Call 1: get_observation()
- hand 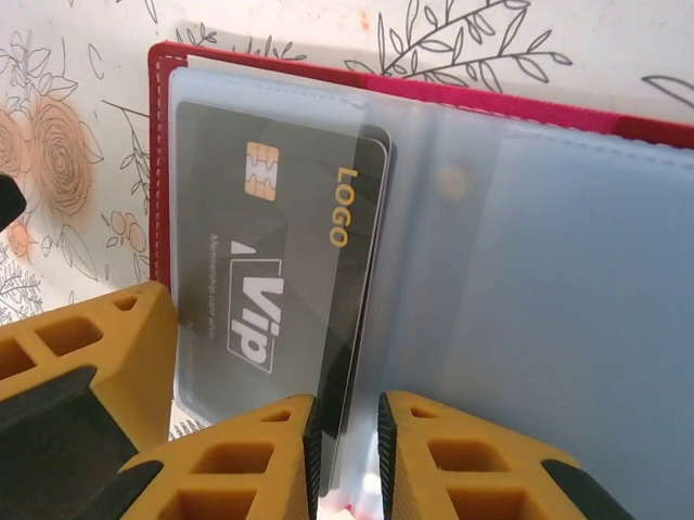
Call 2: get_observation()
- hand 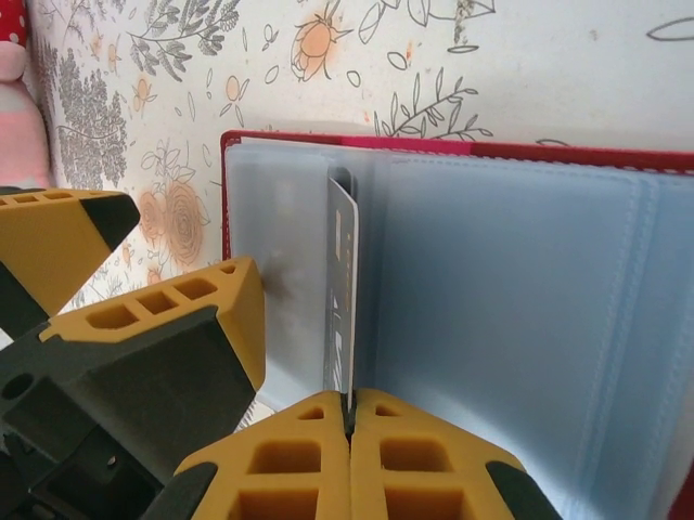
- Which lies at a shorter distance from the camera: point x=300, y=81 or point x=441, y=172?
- Point x=441, y=172
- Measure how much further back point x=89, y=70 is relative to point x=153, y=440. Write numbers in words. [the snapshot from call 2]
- Seventeen centimetres
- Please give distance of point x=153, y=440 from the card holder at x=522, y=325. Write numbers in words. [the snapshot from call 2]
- Nine centimetres
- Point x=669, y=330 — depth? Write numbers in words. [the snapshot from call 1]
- Seven centimetres
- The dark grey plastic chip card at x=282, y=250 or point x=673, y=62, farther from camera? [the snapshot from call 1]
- The dark grey plastic chip card at x=282, y=250
